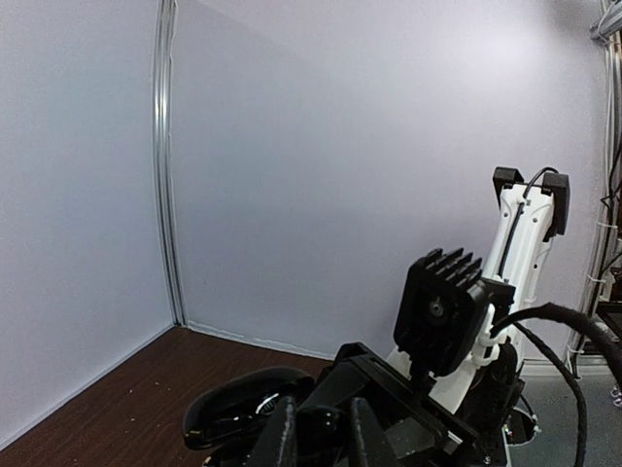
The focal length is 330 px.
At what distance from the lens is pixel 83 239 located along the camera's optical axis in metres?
0.56

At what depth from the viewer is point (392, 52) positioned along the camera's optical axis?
55.8 cm

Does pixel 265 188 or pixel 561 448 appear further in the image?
pixel 265 188

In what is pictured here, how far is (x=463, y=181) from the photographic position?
0.58 metres

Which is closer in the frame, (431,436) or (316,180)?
(431,436)

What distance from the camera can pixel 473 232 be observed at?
0.59m

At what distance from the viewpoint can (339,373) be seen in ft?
0.52

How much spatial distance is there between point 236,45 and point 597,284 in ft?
3.12

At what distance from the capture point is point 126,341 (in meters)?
0.68

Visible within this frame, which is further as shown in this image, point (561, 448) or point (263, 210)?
point (263, 210)

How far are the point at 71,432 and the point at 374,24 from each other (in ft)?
3.17

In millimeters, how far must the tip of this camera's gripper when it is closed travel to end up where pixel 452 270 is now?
74

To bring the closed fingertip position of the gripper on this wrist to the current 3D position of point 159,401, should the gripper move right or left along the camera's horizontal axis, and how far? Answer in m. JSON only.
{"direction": "left", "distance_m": 0.305}

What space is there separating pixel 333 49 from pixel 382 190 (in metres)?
0.31

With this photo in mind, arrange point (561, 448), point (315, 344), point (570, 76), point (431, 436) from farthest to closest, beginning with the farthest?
point (315, 344) > point (570, 76) > point (561, 448) > point (431, 436)

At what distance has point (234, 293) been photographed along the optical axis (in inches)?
31.44

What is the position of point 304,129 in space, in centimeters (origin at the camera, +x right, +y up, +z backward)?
(-3.1, 23.6, -65.1)

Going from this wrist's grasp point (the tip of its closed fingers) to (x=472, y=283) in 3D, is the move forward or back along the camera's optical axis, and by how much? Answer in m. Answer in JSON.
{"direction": "forward", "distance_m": 0.024}

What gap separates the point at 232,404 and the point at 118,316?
72.2 centimetres

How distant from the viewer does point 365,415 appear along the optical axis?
0.08 m

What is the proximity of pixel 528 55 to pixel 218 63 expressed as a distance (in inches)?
26.69

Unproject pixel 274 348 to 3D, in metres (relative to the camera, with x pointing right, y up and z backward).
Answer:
(-0.105, -0.245, -0.735)

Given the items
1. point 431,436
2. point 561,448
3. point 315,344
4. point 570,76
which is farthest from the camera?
point 315,344

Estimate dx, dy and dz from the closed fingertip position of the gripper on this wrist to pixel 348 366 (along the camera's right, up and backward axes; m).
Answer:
(0.014, -0.012, -0.072)

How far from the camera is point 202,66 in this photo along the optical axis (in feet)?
2.24

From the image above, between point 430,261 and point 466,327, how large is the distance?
0.03 meters

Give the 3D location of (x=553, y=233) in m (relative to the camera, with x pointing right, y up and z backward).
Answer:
(0.297, 0.013, -0.343)
